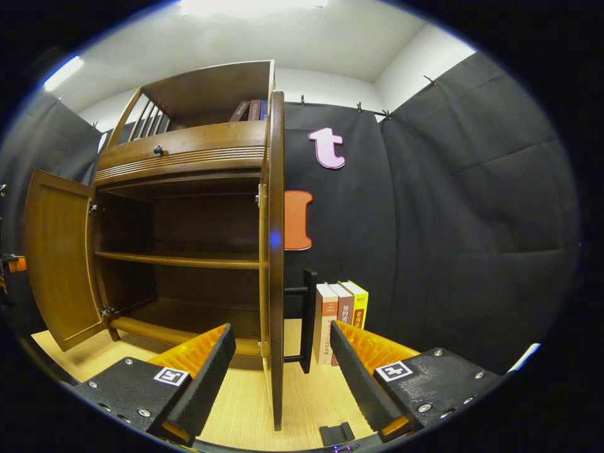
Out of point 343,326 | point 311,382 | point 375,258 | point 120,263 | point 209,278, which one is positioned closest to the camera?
point 343,326

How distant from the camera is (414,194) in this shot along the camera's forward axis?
37.58 inches

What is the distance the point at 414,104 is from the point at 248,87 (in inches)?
39.03

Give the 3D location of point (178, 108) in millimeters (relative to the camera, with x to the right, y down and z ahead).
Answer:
(-661, -772, 789)

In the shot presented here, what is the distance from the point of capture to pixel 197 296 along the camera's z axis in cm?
77.2

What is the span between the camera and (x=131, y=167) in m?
0.398

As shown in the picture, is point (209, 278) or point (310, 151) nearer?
point (209, 278)

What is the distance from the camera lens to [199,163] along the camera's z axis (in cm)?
41.9

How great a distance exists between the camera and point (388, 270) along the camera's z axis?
1006mm

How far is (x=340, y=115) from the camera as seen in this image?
1178mm

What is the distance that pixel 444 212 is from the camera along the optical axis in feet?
2.543

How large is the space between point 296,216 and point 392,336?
3.083ft

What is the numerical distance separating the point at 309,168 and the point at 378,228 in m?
0.525

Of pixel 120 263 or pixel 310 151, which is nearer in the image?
pixel 120 263

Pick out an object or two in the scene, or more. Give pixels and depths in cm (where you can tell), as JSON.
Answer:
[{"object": "shoe cabinet", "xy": [183, 207], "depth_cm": 80.6}, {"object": "light wood floor", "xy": [246, 403]}]

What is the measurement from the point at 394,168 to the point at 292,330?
112.9 centimetres

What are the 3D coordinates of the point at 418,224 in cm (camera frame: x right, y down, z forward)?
(60.6, -1.3, 91.7)

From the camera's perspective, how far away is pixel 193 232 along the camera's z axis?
0.797 m
